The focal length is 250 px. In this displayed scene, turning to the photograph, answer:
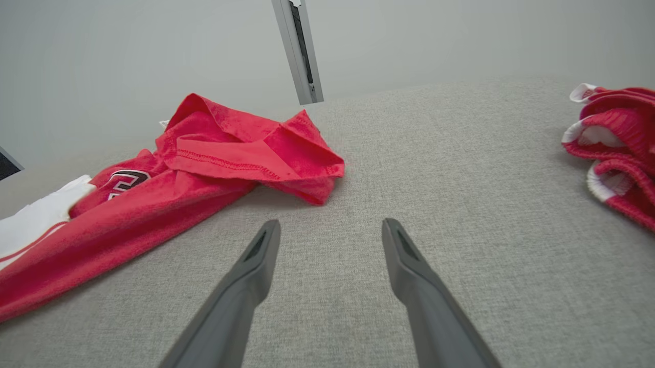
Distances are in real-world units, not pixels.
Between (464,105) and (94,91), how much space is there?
0.872 metres

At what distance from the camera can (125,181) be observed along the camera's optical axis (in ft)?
0.713

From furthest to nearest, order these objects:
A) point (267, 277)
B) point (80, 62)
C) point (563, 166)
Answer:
1. point (80, 62)
2. point (563, 166)
3. point (267, 277)

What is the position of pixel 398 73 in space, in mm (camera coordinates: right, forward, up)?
(174, 605, 315)

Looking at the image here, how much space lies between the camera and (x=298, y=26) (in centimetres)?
56.9

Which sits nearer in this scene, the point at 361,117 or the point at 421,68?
the point at 361,117

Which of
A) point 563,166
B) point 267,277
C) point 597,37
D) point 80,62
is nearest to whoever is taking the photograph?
point 267,277

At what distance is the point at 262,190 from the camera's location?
218mm

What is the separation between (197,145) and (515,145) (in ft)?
0.870

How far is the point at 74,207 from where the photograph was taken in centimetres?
20.0

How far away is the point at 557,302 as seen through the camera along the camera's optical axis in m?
0.122

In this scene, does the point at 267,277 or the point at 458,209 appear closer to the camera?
the point at 267,277

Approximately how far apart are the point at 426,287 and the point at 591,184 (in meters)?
0.168

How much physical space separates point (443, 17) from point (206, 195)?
617 millimetres

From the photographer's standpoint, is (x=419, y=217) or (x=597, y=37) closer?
(x=419, y=217)

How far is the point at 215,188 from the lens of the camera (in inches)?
7.58

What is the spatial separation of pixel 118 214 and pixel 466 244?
0.232m

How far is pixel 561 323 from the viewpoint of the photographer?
11.5 centimetres

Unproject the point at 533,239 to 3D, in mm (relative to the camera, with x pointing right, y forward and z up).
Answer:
(123, 146, -21)

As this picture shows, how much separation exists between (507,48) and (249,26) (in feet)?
1.906

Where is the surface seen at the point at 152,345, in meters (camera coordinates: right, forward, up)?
(-0.100, 0.141, -0.082)

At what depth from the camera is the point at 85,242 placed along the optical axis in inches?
6.66

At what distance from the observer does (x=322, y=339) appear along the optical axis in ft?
0.423
